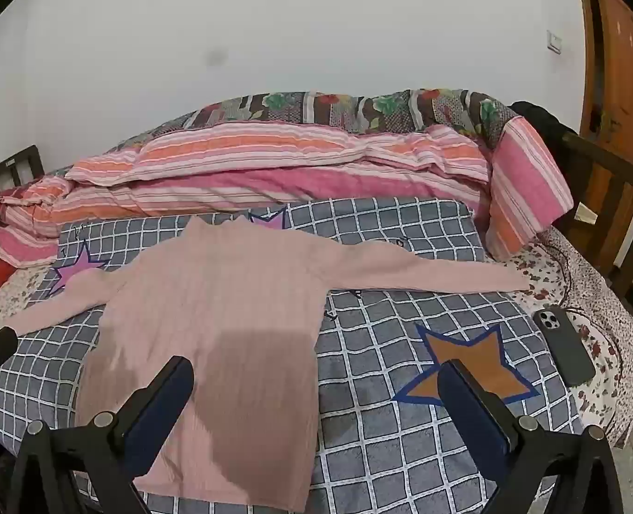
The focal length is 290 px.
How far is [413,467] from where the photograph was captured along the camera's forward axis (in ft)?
0.72

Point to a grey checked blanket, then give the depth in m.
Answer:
(380, 425), 0.252 m

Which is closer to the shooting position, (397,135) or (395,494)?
(395,494)

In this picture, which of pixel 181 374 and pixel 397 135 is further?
pixel 397 135

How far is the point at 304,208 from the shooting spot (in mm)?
570

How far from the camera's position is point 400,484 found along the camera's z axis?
0.21 m

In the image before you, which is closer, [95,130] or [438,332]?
[438,332]

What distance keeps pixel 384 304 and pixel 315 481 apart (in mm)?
253

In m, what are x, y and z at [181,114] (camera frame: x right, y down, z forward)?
(-0.395, -0.431, 0.708)

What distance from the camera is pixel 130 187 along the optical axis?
0.58 m

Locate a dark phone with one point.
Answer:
(564,342)

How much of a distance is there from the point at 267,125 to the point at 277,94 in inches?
5.16

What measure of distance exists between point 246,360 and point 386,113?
2.092ft

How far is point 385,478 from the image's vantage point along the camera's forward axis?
21.5 centimetres

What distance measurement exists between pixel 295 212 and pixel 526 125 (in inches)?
21.89

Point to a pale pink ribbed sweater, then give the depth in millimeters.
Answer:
(226, 304), 405 millimeters

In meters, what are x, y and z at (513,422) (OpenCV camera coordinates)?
(0.056, 0.046, 0.057)

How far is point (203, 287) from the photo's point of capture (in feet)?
1.44

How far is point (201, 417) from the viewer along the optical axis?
0.26 metres

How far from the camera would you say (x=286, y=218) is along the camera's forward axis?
1.879 ft
